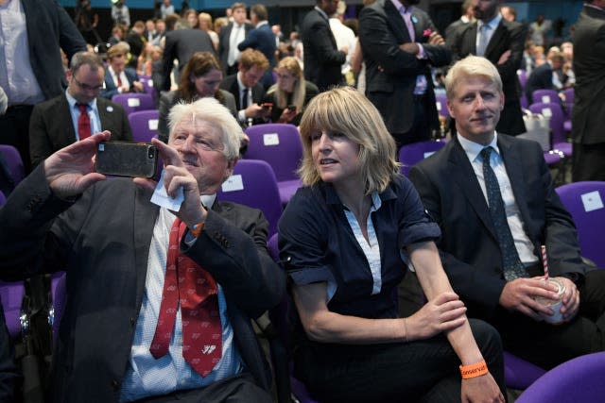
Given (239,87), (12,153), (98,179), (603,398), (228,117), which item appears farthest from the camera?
(239,87)

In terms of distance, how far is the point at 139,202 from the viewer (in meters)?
1.73

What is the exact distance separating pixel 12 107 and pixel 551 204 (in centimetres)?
297

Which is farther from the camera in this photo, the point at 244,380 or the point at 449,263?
the point at 449,263

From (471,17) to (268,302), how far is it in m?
6.65

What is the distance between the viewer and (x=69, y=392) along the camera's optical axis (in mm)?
1509

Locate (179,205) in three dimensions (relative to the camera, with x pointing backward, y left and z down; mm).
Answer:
(-1485, 298, 9)

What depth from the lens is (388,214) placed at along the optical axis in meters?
1.87

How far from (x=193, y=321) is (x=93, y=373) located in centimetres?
27

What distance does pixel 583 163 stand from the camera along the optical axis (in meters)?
4.02

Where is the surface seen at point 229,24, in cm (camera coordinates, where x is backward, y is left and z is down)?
(-782, 93, -226)

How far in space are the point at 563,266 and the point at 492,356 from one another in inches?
24.4

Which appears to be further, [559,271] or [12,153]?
[12,153]

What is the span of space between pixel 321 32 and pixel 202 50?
3.62 ft

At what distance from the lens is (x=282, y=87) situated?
4840 millimetres

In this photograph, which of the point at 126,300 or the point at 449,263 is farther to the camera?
the point at 449,263

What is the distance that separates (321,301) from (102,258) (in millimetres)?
605

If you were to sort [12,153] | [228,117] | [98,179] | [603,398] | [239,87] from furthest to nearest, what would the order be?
[239,87], [12,153], [228,117], [98,179], [603,398]

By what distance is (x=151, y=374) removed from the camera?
155cm

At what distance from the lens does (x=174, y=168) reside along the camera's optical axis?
148 centimetres

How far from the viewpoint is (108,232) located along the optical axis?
5.41 ft

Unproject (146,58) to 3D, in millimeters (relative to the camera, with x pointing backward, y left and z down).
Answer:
(-10570, 2687, -2451)

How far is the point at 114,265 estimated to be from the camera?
63.0 inches
